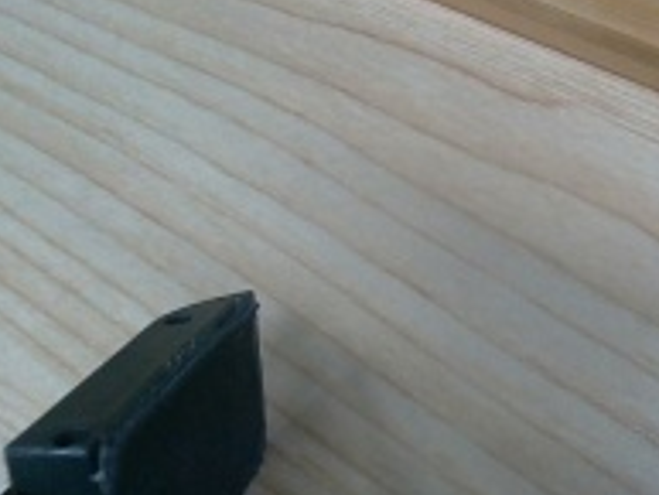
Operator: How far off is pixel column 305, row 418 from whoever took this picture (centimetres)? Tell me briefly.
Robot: 10.5 cm.
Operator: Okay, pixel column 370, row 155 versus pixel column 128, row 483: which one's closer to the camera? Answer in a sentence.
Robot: Pretty sure it's pixel column 128, row 483.
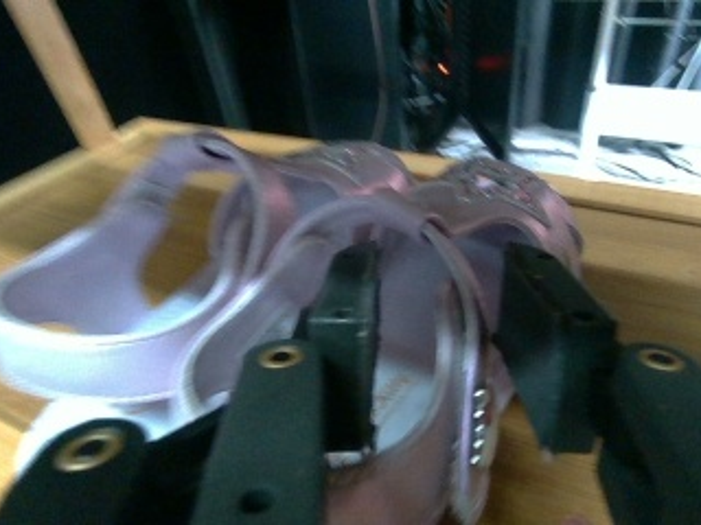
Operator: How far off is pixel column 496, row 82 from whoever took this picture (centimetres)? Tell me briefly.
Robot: 193.1 cm.
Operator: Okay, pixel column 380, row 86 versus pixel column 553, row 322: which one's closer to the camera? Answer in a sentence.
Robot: Pretty sure it's pixel column 553, row 322.
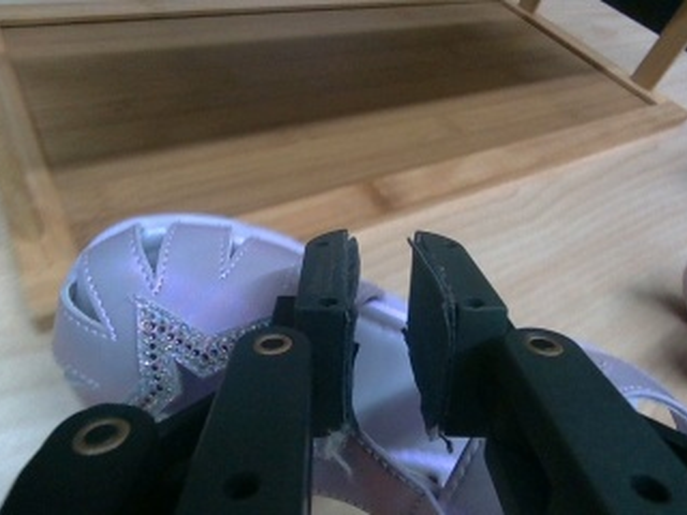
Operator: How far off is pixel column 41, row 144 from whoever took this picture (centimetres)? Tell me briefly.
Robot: 21.2 cm.
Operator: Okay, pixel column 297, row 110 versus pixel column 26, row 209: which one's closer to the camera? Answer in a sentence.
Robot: Pretty sure it's pixel column 26, row 209.
